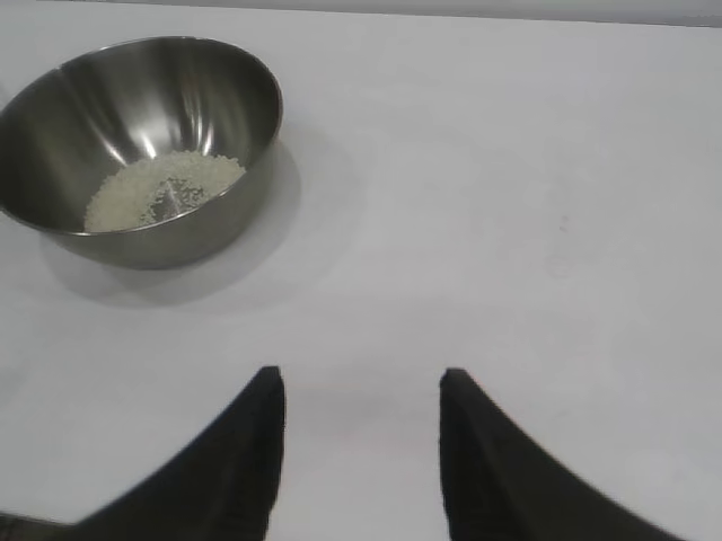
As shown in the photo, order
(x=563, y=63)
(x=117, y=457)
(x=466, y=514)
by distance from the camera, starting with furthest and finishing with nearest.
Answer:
1. (x=563, y=63)
2. (x=117, y=457)
3. (x=466, y=514)

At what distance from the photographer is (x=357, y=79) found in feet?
1.884

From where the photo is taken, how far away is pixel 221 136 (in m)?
0.501

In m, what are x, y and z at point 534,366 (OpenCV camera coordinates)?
(0.107, 0.069, 0.367)

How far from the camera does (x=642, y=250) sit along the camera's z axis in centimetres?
42.1

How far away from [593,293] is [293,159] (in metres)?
0.266

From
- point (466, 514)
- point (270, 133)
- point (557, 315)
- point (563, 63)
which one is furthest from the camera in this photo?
point (563, 63)

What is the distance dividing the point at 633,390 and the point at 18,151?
446mm

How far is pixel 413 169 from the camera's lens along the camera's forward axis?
488 millimetres

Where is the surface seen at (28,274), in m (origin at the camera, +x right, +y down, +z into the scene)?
(-0.251, 0.012, 0.436)

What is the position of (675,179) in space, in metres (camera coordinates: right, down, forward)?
(0.246, -0.063, 0.464)

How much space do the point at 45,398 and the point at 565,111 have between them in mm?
469

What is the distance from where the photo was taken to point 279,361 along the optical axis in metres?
0.379

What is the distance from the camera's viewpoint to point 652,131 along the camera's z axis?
1.644 ft

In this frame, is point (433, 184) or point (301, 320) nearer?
point (301, 320)

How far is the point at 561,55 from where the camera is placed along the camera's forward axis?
582mm

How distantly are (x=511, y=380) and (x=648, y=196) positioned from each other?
201 millimetres

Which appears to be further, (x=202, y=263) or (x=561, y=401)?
(x=202, y=263)

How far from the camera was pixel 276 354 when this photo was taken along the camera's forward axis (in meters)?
0.383

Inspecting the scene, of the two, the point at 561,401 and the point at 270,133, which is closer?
the point at 561,401

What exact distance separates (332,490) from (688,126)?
0.423 metres

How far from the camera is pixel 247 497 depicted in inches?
3.43

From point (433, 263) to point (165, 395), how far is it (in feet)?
0.666
